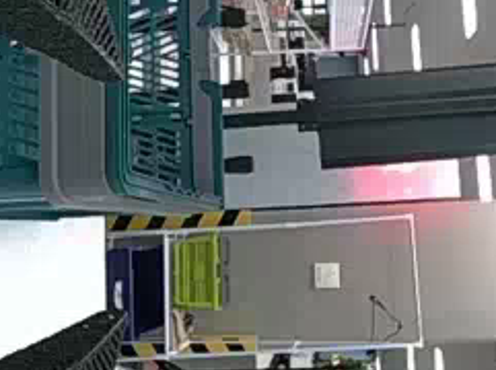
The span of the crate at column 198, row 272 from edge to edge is 0.21 m.
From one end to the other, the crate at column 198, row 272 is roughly 0.32 m.
